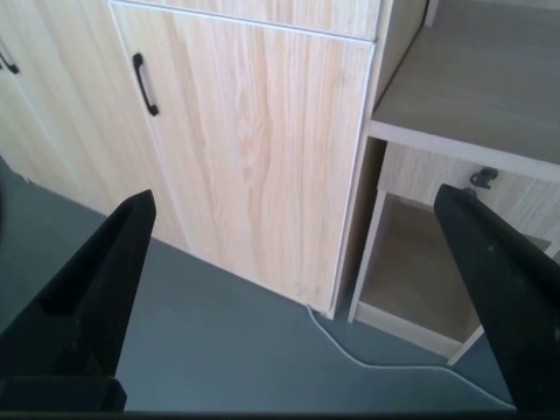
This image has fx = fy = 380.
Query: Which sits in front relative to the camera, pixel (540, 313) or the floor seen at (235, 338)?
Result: pixel (540, 313)
